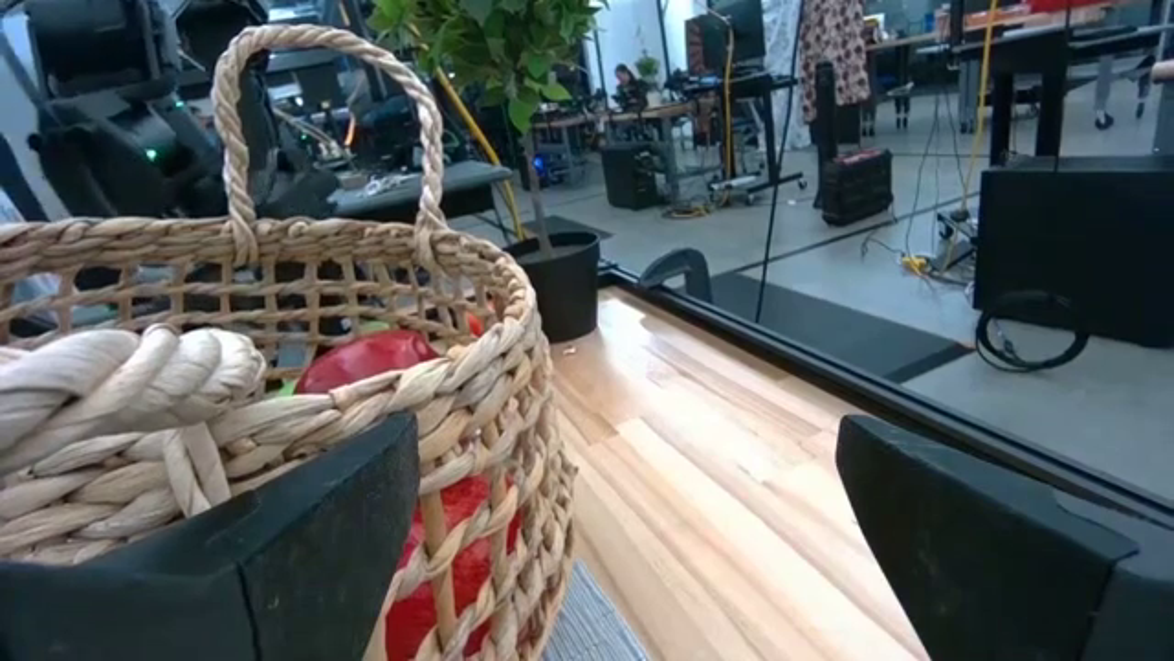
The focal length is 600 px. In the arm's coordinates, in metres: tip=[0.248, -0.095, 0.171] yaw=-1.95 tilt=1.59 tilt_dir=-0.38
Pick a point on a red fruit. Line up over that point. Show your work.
Red fruit: pixel (413, 612)
Spot straight below the gripper: below the image
Gap right in the image ≈ -0.063 m
Gap up in the image ≈ 0.020 m
Image right, in the arm's axes = (cos(yaw), sin(yaw)) = (cos(-1.95), sin(-1.95)) = (-0.370, -0.929)
Image up, in the arm's axes = (-sin(yaw), cos(yaw)) = (0.929, -0.370)
Move = gap right · image right + gap up · image up = -0.063 · (-0.370, -0.929) + 0.020 · (0.929, -0.370) = (0.042, 0.051) m
Goal = tip + move = (0.248, -0.095) + (0.042, 0.051) = (0.290, -0.044) m
Distance to move = √(0.042² + 0.051²) = 0.066 m
Already lined up (within 0.02 m)? 0.066 ≥ 0.02, so no
